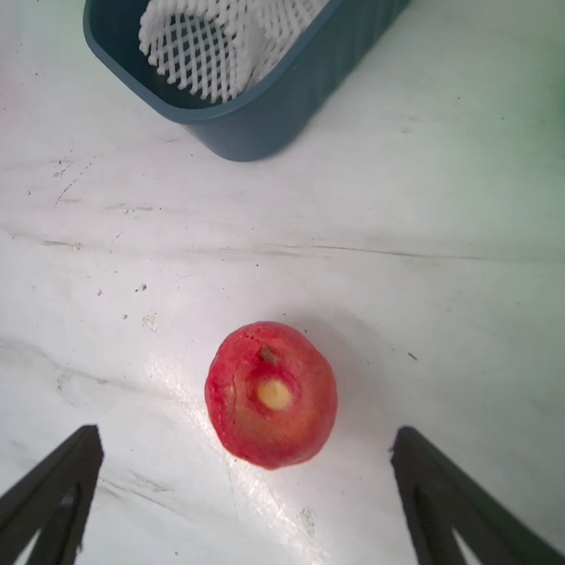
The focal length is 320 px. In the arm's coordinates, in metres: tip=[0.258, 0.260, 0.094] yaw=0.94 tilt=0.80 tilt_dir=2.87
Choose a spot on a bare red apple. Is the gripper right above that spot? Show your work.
Bare red apple: at (270, 383)
Spot straight below the gripper: (267, 437)
Offset right in the picture ≈ 0.001 m
Offset up in the picture ≈ 0.018 m
Picture right, in the arm's axes = (cos(yaw), sin(yaw)) = (cos(0.94), sin(0.94)) = (0.590, 0.808)
Picture up, in the arm's axes = (-sin(yaw), cos(yaw)) = (-0.808, 0.590)
Move = offset right × picture right + offset up × picture up = 0.001 × (0.590, 0.808) + 0.018 × (-0.808, 0.590) = (-0.014, 0.011) m
Goal = tip + move = (0.258, 0.260) + (-0.014, 0.011) = (0.244, 0.271) m
Distance to move = √((-0.014)² + 0.011²) = 0.018 m
Lined up (within 0.02 m)? 0.018 < 0.02, so yes
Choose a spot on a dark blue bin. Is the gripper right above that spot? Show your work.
Dark blue bin: at (251, 126)
Spot straight below the gripper: (267, 437)
Offset right in the picture ≈ -0.011 m
Offset up in the picture ≈ 0.136 m
Picture right, in the arm's axes = (cos(yaw), sin(yaw)) = (cos(0.94), sin(0.94)) = (0.590, 0.808)
Picture up, in the arm's axes = (-sin(yaw), cos(yaw)) = (-0.808, 0.590)
Move = offset right × picture right + offset up × picture up = -0.011 × (0.590, 0.808) + 0.136 × (-0.808, 0.590) = (-0.116, 0.071) m
Goal = tip + move = (0.258, 0.260) + (-0.116, 0.071) = (0.142, 0.331) m
Distance to move = √((-0.116)² + 0.071²) = 0.136 m
Lined up (within 0.02 m)? 0.136 ≥ 0.02, so no
